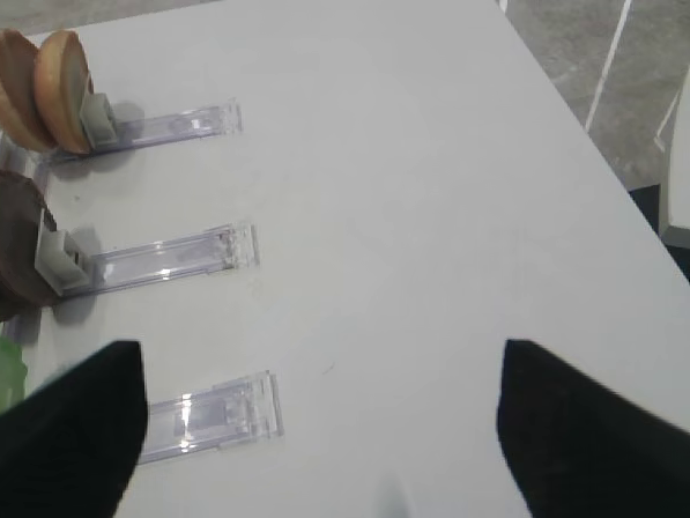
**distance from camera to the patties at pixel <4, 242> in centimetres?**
Around 33.3 centimeters.

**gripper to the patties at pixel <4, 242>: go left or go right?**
Left.

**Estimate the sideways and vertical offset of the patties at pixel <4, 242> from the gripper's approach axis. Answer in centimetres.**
Left by 18.5 centimeters; down by 4.5 centimeters.

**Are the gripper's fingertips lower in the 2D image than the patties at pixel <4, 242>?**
Yes.

